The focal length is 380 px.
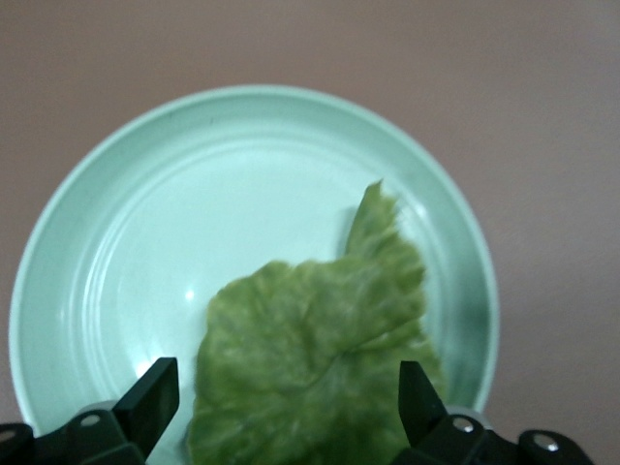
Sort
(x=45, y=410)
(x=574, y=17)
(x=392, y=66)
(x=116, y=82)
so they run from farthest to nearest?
(x=574, y=17) → (x=392, y=66) → (x=116, y=82) → (x=45, y=410)

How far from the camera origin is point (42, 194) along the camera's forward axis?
0.189 meters

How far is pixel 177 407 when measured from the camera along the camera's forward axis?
152 millimetres

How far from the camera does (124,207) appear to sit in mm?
181

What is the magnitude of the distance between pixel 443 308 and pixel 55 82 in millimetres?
246

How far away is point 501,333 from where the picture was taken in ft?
0.628

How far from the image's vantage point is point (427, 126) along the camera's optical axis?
23.0cm

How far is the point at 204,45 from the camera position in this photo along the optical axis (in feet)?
0.763

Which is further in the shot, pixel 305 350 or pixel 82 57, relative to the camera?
pixel 82 57

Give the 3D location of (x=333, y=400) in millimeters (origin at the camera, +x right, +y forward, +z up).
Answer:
(9, 158, -69)

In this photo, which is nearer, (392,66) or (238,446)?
(238,446)

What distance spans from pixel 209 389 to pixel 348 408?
2.29 inches

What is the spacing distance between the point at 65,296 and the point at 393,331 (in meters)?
0.145

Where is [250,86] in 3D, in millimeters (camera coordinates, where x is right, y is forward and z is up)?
(-38, 225, 90)

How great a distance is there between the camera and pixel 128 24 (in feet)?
0.760

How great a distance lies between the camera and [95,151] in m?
0.184

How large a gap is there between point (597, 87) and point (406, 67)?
0.445 feet

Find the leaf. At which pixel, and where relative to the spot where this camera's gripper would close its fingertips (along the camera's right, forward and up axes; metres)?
(315,363), offset (0.011, -0.007, 0.009)
